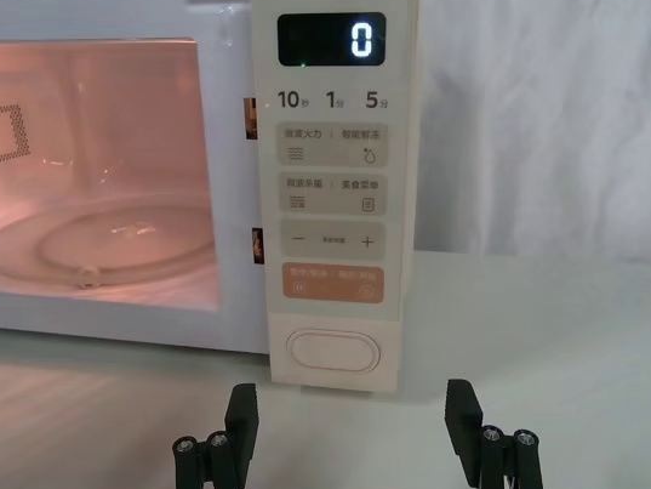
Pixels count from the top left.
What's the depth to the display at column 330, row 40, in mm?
230 millimetres.
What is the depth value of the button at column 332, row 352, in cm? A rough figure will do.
29 centimetres.
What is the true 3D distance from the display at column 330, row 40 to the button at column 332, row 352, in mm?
176 millimetres.
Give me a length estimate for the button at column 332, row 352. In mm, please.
57 millimetres.
